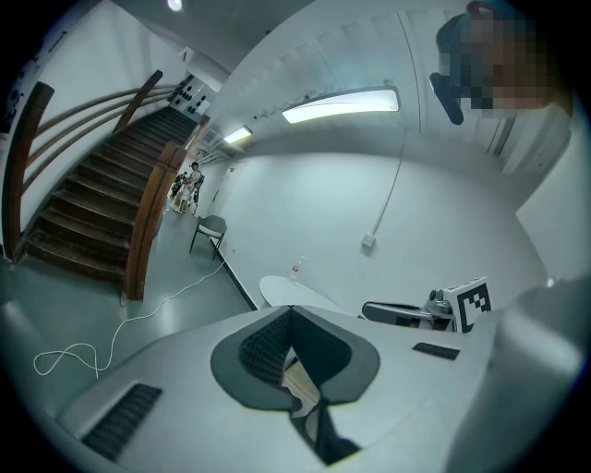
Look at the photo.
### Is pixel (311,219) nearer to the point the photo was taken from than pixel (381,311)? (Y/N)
N

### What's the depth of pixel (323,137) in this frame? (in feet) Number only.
5.6

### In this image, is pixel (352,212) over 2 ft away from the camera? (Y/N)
Y

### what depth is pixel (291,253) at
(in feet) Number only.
4.8

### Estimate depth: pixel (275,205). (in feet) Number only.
6.1

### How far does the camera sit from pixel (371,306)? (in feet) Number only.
0.6

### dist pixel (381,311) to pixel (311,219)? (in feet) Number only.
4.3

